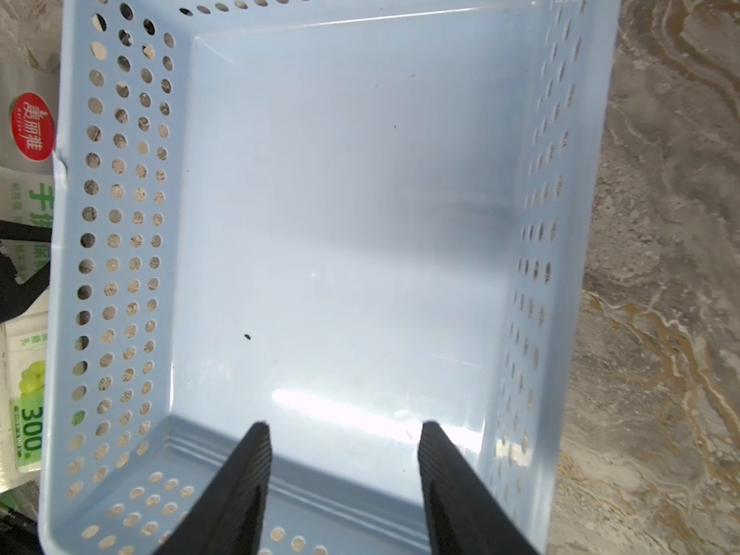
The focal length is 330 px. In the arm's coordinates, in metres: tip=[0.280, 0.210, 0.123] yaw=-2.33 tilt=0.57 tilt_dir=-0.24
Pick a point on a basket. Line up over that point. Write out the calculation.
Basket: pixel (328, 143)
Going straight down, the gripper lands at: (406, 350)
Gap right in the image ~ -0.051 m
Gap up in the image ~ 0.122 m
Image right, in the arm's axes = (cos(yaw), sin(yaw)) = (cos(-2.33), sin(-2.33)) = (-0.688, -0.725)
Image up, in the arm's axes = (-sin(yaw), cos(yaw)) = (0.725, -0.688)
Move = gap right * image right + gap up * image up = -0.051 * (-0.688, -0.725) + 0.122 * (0.725, -0.688) = (0.124, -0.047) m
Target = tip + move = (0.280, 0.210) + (0.124, -0.047) = (0.404, 0.163) m
Distance to move = sqrt(0.124**2 + (-0.047)**2) = 0.133 m
Lined up to begin with (within 0.02 m)? 0.133 >= 0.02, so no
